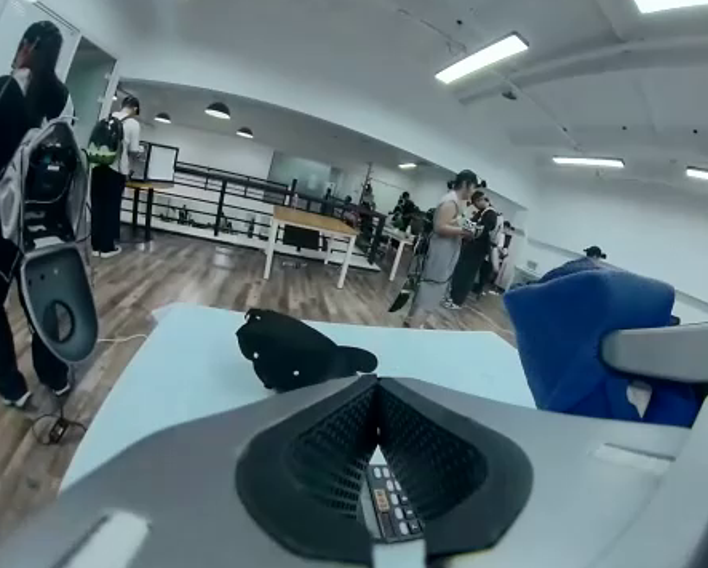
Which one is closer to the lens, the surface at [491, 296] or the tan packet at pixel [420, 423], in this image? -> This image doesn't seem to have a tan packet in it.
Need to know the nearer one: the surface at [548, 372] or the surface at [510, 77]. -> the surface at [548, 372]
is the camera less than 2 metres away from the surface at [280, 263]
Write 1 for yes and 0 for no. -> 0
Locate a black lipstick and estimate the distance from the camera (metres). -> This photo doesn't show any black lipstick.
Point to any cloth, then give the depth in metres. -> [592, 333], 0.11 metres
